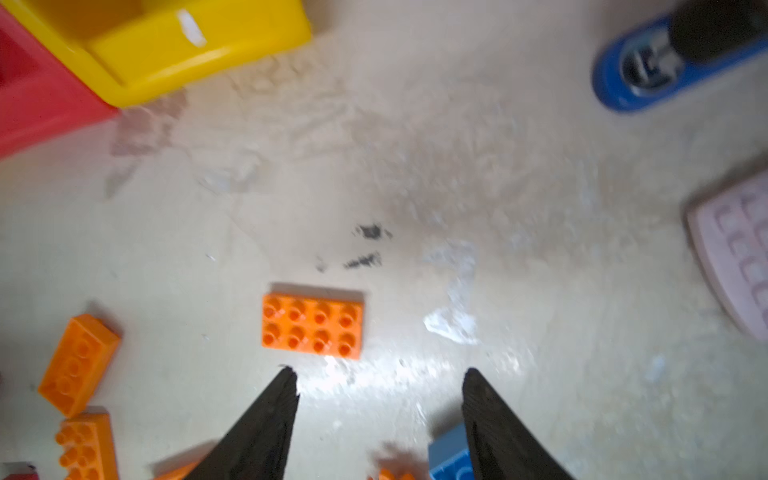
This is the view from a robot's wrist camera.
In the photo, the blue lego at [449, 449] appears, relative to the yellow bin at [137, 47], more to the right.
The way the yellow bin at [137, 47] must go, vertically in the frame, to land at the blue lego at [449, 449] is down.
